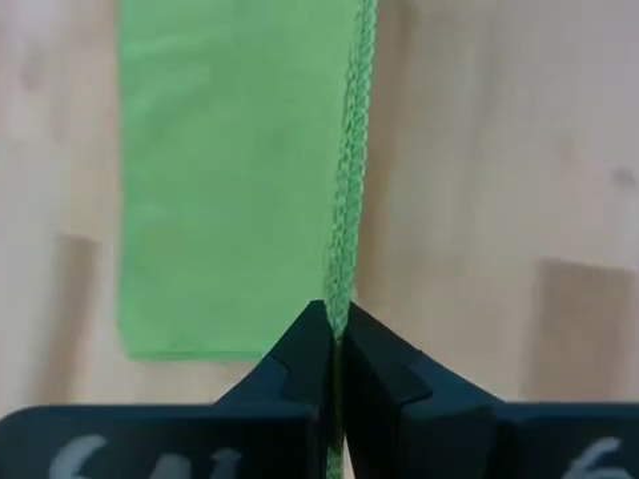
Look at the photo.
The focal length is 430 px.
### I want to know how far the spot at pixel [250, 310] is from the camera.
0.259 m

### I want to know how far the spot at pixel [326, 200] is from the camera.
0.255 m

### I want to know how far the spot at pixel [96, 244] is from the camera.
0.277 m

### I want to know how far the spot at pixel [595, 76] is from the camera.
0.240 m

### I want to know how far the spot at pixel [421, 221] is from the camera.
0.248 m

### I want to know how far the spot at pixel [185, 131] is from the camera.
0.271 m

